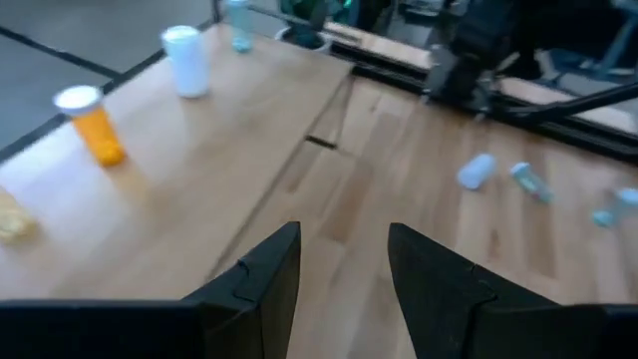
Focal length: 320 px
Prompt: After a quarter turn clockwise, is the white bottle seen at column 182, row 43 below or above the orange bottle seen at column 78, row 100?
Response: below

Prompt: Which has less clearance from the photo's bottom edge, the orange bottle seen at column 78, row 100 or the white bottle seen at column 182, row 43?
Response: the orange bottle

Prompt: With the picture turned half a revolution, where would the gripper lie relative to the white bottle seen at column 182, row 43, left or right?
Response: left

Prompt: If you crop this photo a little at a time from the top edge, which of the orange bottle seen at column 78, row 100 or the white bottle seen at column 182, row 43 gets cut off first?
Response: the white bottle

